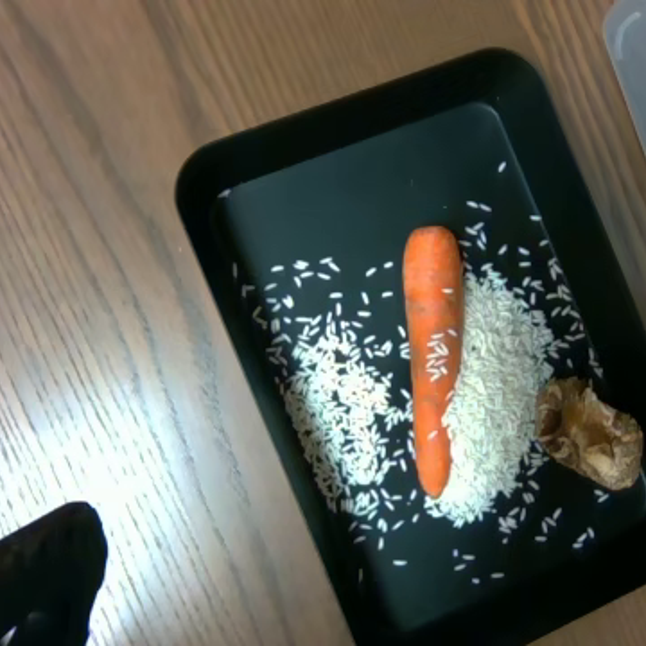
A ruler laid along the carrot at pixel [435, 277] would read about 0.13 metres.
